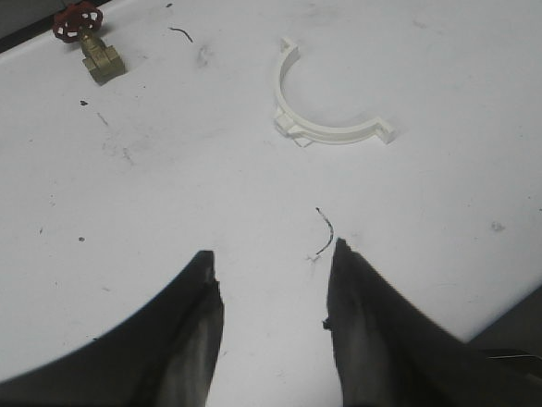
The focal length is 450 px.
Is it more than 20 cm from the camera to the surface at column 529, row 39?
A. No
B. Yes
B
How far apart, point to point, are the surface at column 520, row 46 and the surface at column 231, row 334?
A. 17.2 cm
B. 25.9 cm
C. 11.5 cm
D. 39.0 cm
D
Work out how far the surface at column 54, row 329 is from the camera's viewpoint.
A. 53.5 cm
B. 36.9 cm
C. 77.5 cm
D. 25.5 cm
B
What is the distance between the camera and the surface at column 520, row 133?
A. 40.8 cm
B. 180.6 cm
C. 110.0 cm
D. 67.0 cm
A
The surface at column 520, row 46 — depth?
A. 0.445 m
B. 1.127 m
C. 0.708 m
A
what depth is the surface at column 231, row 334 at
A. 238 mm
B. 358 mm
B
